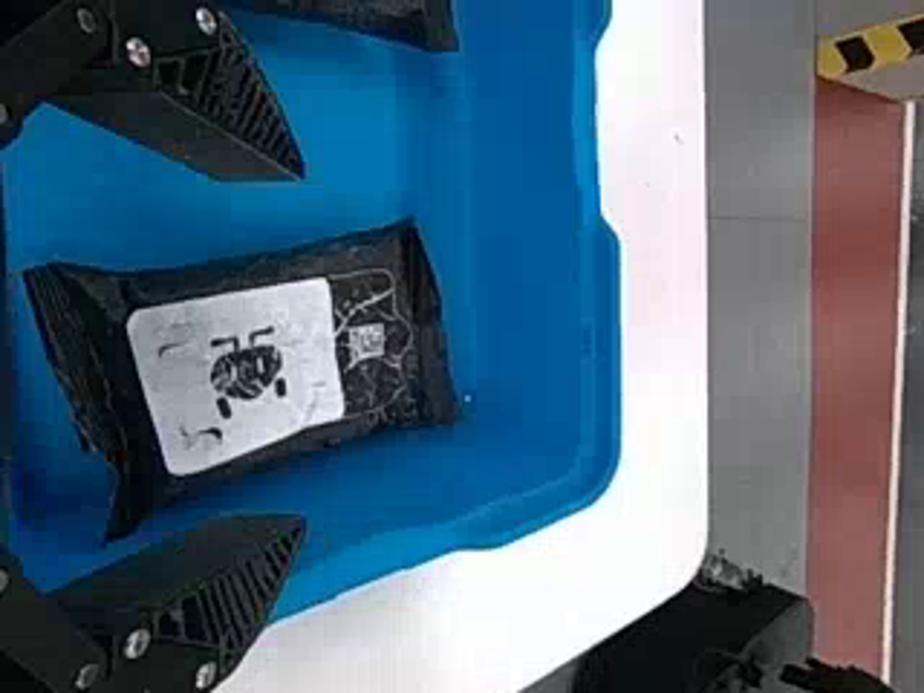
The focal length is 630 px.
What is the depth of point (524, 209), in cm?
28.8
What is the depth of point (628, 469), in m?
0.42
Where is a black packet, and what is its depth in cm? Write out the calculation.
Location: (238, 362)
Endpoints: (70, 405), (434, 284)
Apparent size = √((434 - 70)² + (405 - 284)²) = 384 px
Real size ≈ 13.3 cm
Depth = focal length × real size / apparent size = 630 × 13.3 / 384 = 21.8 cm
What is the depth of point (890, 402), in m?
2.84
